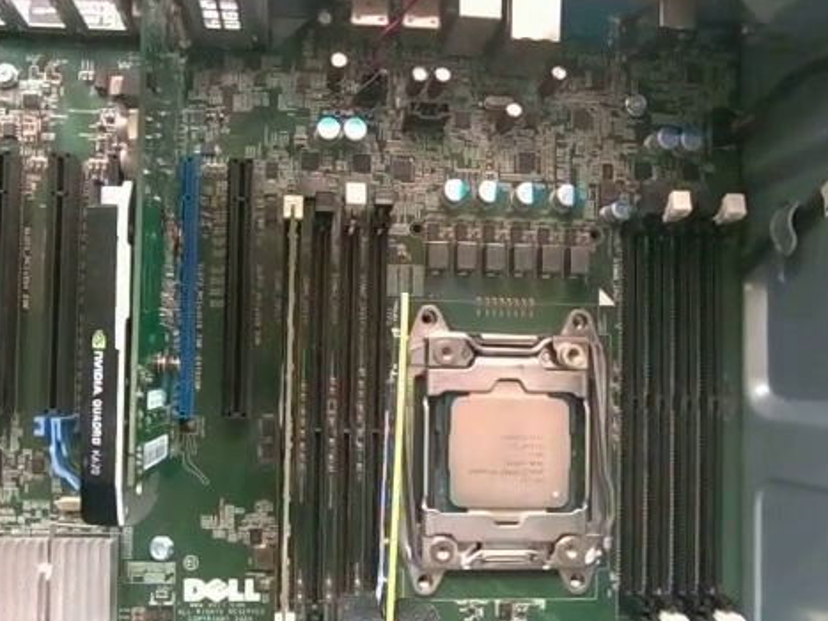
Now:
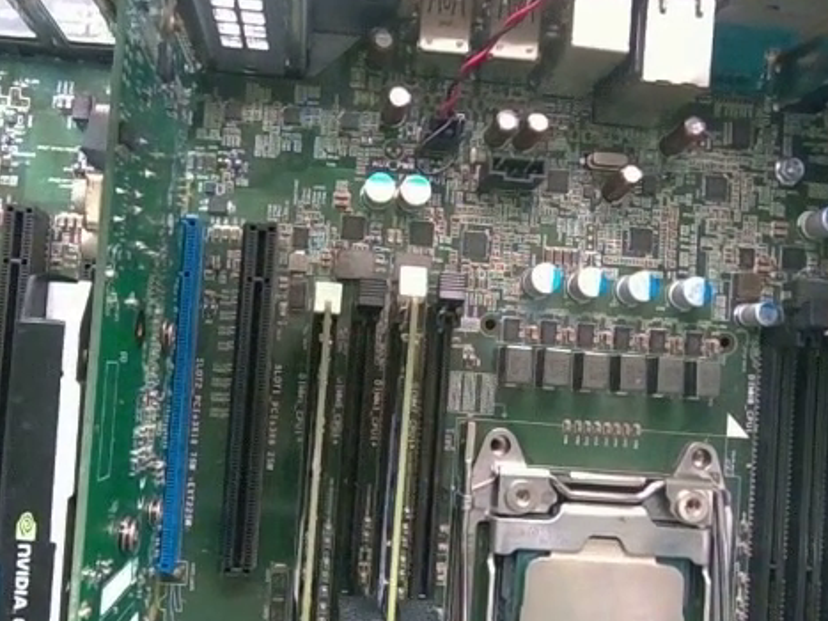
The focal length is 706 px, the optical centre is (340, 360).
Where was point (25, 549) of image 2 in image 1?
[99, 354]
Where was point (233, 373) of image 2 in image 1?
[226, 272]
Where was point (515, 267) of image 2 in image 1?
[433, 185]
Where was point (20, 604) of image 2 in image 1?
[97, 390]
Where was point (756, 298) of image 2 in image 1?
[614, 200]
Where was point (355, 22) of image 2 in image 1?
[303, 6]
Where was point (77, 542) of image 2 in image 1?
[133, 351]
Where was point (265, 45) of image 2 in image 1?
[237, 26]
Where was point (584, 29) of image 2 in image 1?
[468, 3]
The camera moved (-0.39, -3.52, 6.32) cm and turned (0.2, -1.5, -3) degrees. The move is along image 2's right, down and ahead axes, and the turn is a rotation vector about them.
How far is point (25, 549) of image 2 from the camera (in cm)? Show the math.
Match in image 1: (99, 354)
Lens distortion: small
Without the rotation = (99, 354) rotated by (-0.2, 1.5, 3) degrees = (120, 344)
Parallax in y = 344 - 549 = -205 px
Pixels from centre = 344 - 360 = -16 px
Depth = (focal length * move down - pixels from centre * move ahead) / parallax = (706 * (-3.52) - (-16) * 6.32) / (-205) = (-2485.12 - (-101.12)) / (-205) = -2384 / (-205) = 11.6 cm
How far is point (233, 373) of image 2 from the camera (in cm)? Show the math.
Match in image 1: (226, 272)
Lens distortion: small
Without the rotation = (226, 272) rotated by (-0.2, 1.5, 3) degrees = (250, 269)
Parallax in y = 269 - 373 = -104 px
Pixels from centre = 269 - 360 = -91 px
Depth = (focal length * move down - pixels from centre * move ahead) / parallax = (706 * (-3.52) - (-91) * 6.32) / (-104) = (-2485.12 - (-575.12)) / (-104) = -1910 / (-104) = 18.4 cm
